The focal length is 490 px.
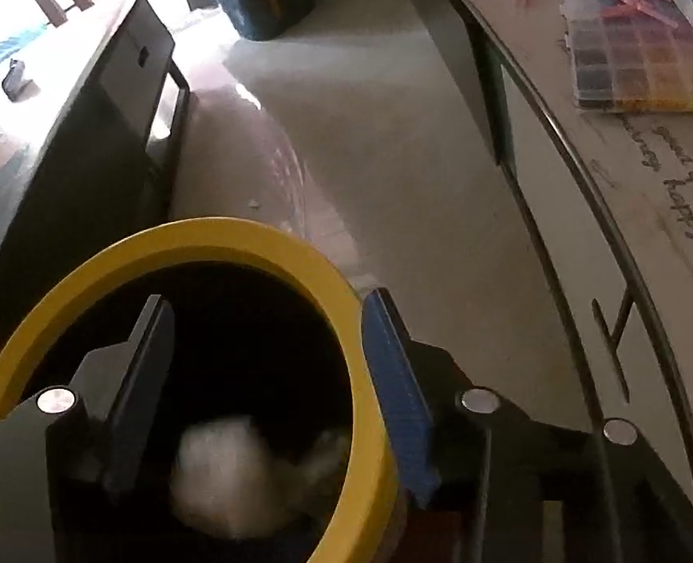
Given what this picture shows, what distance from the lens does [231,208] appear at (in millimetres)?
1120

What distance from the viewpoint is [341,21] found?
56.97 inches

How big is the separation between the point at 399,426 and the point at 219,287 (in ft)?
0.748

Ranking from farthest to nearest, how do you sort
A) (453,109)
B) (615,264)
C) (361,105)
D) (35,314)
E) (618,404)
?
(361,105), (453,109), (618,404), (615,264), (35,314)

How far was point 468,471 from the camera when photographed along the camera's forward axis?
73mm

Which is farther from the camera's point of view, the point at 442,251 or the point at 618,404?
the point at 442,251

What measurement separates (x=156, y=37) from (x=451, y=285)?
1.169 m

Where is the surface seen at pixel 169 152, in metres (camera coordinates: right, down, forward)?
(-0.475, -0.344, 1.233)

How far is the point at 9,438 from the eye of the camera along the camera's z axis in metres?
0.061

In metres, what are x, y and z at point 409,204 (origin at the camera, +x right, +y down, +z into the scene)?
(0.123, -0.145, 0.945)

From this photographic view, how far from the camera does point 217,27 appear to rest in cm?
176.2

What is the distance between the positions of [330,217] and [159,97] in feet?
2.160

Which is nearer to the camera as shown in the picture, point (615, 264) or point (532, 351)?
point (615, 264)

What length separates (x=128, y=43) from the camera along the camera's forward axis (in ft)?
3.607

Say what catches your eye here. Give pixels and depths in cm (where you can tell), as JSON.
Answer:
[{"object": "yellow-rimmed black bin", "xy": [246, 242], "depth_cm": 27.1}, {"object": "dark low cabinet", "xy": [118, 130], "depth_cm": 97.2}, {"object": "white wrapper", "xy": [222, 473]}]

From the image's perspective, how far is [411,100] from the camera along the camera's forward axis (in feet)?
3.638

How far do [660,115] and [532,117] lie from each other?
156 millimetres

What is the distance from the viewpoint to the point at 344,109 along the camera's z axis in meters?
1.178
